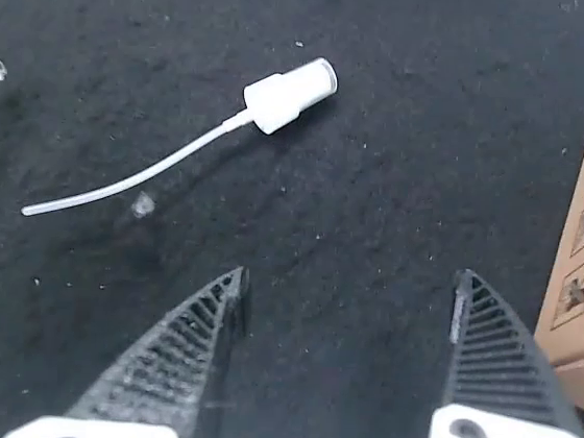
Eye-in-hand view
Straight-line distance, the surface at (327,298) to the surface at (59,197) in cm? Digits only. Answer: 12.3
Find the real distance, not the image one, between the surface at (517,410) and the surface at (283,330). In cm, please. Digits only. Answer: 10.7
Tell me how far into the scene the surface at (15,201) sits, measured from the camera. In cm, please. Digits only. Answer: 20.7
